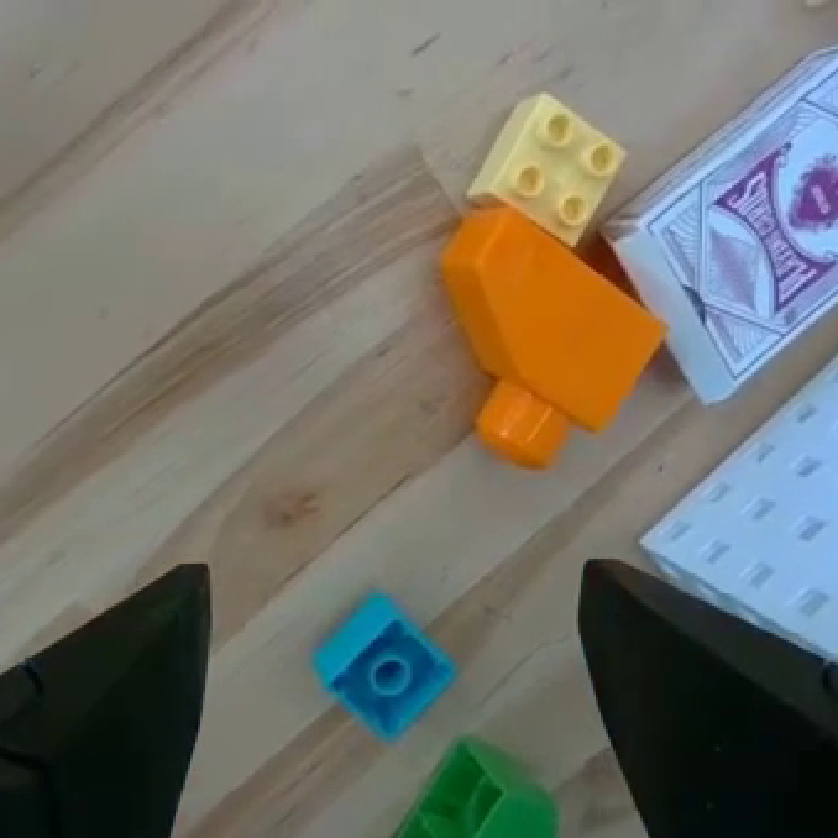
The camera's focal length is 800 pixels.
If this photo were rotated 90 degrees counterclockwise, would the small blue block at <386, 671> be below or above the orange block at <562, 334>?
below

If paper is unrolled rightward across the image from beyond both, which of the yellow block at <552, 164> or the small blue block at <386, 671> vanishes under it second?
the yellow block

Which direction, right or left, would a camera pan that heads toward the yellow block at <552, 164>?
right

